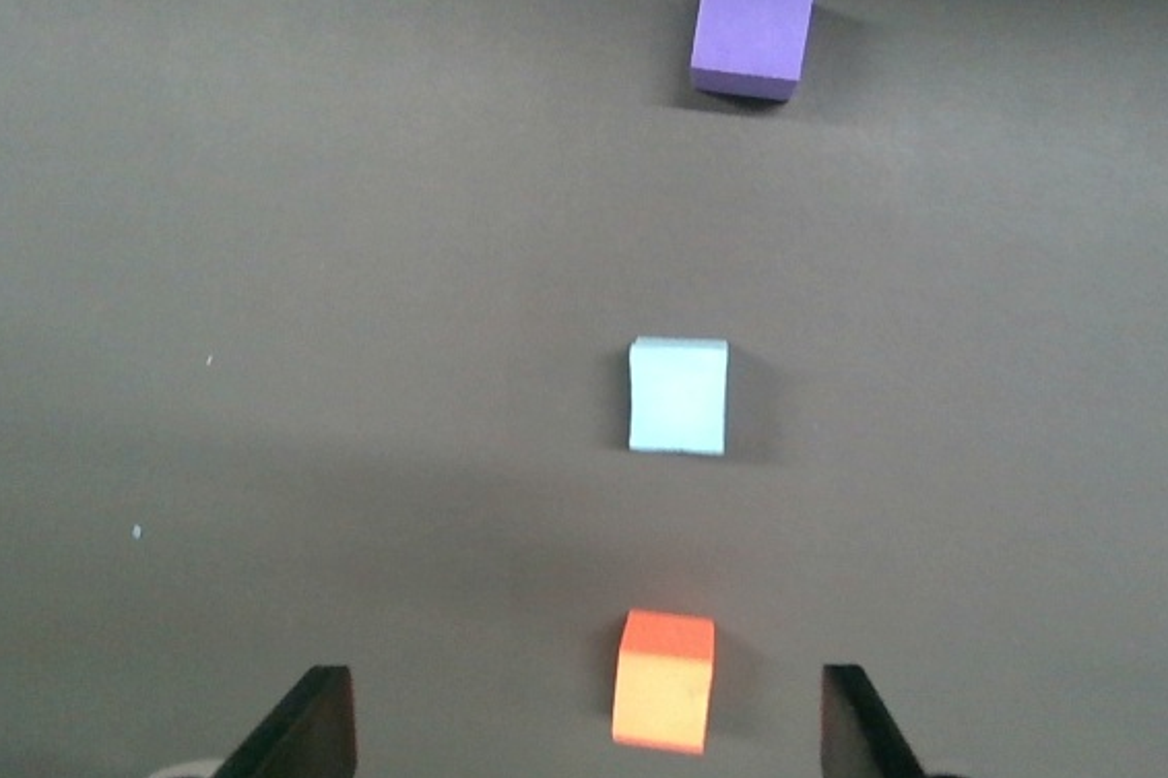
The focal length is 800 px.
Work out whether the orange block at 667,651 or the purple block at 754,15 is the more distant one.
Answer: The orange block lies farther out.
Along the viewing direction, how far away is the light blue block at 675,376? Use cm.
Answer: Close to 49.3 cm.
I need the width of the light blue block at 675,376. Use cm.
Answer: Maybe 5.8 cm.
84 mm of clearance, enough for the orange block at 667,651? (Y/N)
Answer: Y
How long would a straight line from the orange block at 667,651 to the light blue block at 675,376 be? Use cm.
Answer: About 18.9 cm, straight-line.
